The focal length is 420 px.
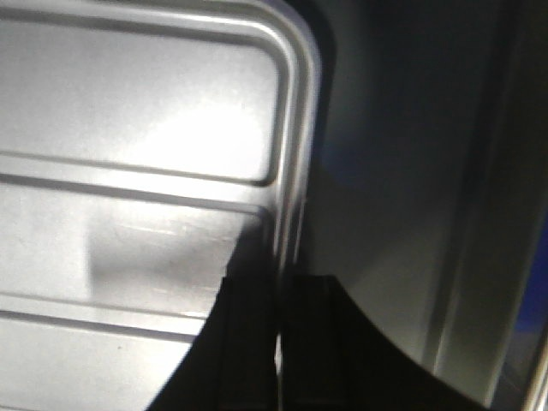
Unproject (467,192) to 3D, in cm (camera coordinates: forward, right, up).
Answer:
(11.5, 5.2, 0.0)

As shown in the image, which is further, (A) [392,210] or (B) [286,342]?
(A) [392,210]

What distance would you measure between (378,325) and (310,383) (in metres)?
0.06

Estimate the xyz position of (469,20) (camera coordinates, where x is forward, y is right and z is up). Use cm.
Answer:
(10.5, 4.8, 4.2)

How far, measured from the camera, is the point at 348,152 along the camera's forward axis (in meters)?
0.12

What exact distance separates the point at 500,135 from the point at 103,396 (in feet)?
0.46

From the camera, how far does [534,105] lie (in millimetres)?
102

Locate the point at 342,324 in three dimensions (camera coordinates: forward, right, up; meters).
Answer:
(0.090, 0.015, -0.028)

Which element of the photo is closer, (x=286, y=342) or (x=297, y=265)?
(x=286, y=342)

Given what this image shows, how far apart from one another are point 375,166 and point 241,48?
4.7 cm

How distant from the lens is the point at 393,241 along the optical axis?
4.84 inches

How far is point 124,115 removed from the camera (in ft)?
0.36

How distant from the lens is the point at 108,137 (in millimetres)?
111

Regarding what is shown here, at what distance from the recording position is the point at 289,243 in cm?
11.5

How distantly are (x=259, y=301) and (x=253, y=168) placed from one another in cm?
3.4

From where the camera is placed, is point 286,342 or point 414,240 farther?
point 414,240

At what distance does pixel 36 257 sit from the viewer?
123 millimetres

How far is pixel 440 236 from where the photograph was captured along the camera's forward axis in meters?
0.12

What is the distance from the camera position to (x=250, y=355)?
8.4 centimetres

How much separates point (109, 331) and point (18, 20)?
89 mm

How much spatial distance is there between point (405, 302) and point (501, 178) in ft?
0.15
